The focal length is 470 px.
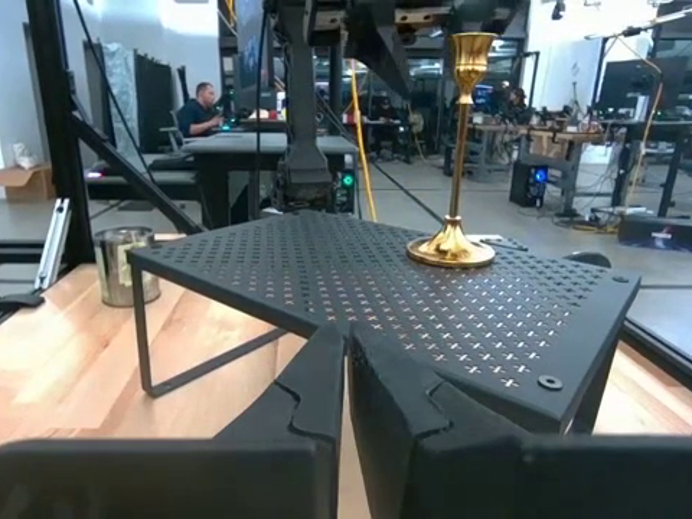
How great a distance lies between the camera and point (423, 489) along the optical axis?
0.064m

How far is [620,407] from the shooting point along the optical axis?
434 millimetres

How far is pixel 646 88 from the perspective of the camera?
3.773m

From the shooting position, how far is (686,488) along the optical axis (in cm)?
3.8

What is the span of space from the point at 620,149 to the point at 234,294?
15.515 ft

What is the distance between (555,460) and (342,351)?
0.177 feet

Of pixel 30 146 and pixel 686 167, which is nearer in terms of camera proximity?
pixel 686 167

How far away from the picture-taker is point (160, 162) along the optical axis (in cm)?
127.5

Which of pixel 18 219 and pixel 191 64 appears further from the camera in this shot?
pixel 191 64

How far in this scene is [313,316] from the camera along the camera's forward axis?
262 millimetres

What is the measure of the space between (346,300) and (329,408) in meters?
0.222

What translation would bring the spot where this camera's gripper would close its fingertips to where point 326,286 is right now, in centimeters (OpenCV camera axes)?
(-1.4, -0.2, 20.0)

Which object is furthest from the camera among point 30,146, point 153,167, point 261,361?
point 30,146

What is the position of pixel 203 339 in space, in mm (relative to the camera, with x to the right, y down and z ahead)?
(-159, 89, 510)

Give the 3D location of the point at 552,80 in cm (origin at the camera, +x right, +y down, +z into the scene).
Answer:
(209.5, -183.0, 497.9)

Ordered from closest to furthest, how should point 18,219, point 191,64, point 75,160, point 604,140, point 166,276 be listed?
point 166,276 < point 75,160 < point 18,219 < point 604,140 < point 191,64

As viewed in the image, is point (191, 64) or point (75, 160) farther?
point (191, 64)

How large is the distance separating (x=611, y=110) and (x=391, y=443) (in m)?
4.474

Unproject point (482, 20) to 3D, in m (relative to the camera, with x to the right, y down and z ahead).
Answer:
(0.109, -0.192, 0.388)

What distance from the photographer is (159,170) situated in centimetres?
125.5

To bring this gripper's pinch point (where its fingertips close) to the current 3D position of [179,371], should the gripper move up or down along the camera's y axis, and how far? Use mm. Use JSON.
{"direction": "down", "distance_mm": 90}

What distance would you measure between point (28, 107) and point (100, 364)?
17.287 feet

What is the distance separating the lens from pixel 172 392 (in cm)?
41.0

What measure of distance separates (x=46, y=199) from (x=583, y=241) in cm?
470.8

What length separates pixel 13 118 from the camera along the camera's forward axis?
4304 mm

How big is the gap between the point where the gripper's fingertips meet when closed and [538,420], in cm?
11.8

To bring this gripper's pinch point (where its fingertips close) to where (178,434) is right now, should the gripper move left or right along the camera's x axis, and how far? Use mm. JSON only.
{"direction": "left", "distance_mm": 133}
